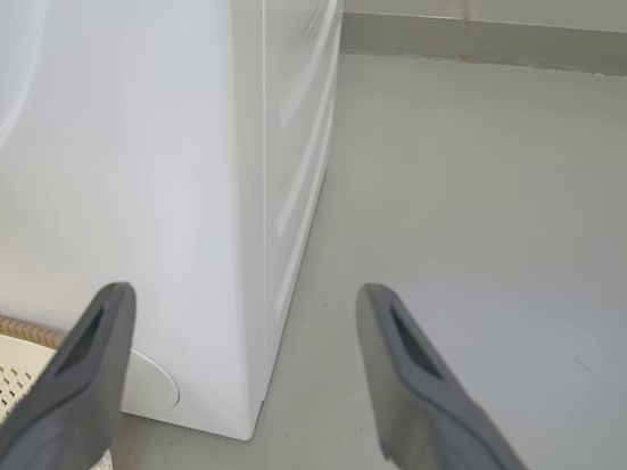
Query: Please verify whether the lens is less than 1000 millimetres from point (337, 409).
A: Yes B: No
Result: A
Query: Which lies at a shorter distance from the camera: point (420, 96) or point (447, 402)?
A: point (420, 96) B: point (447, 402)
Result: B
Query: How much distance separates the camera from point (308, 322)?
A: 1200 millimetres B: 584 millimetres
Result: B
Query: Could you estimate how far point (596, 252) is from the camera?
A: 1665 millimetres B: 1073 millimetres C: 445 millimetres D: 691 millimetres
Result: D
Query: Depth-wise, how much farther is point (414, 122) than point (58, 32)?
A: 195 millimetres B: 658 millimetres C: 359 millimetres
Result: B
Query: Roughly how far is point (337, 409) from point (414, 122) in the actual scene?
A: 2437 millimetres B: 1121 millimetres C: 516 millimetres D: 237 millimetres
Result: C
